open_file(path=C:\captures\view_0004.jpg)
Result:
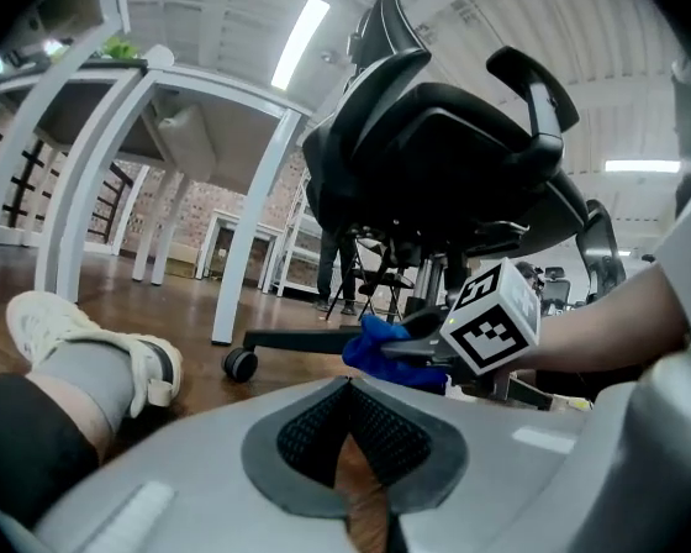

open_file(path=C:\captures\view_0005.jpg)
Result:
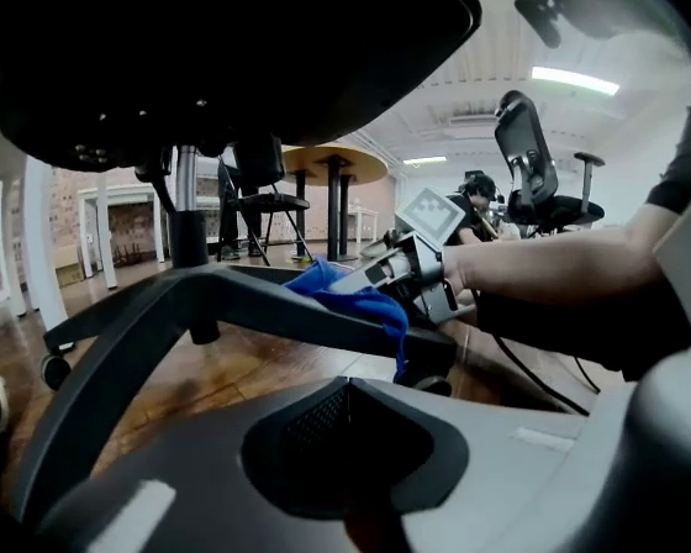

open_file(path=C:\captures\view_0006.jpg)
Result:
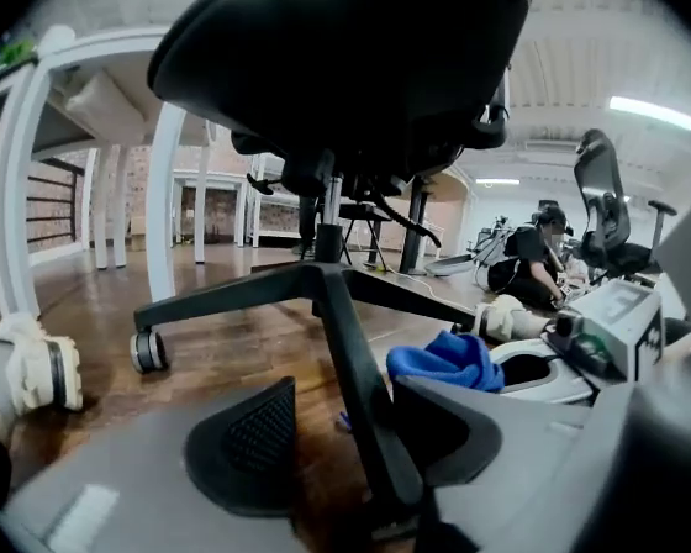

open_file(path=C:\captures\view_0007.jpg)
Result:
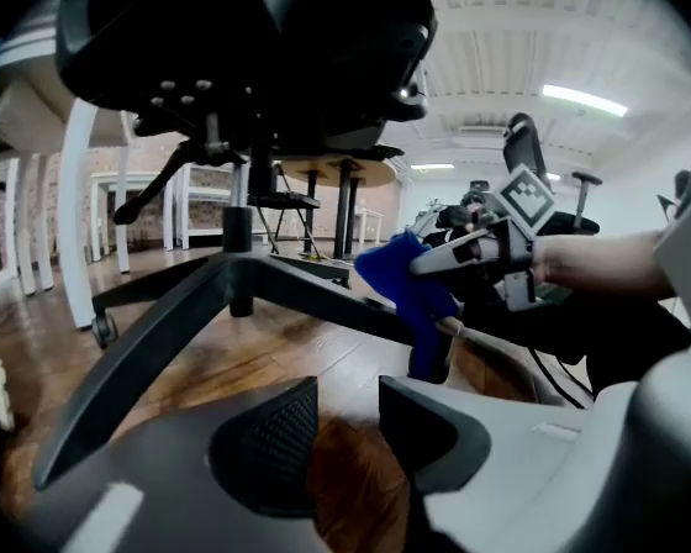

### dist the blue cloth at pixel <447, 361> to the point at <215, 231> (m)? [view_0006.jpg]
2.726

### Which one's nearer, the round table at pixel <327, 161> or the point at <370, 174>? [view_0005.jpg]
round table at pixel <327, 161>

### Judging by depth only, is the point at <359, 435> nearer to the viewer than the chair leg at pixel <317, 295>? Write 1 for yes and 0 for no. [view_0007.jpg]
1

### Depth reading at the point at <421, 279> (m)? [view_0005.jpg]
0.193

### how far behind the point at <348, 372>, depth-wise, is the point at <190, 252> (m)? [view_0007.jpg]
1.078

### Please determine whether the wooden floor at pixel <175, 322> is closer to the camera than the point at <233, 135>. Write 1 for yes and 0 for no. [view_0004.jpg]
1

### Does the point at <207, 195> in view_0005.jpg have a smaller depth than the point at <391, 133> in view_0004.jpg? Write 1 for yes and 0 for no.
0

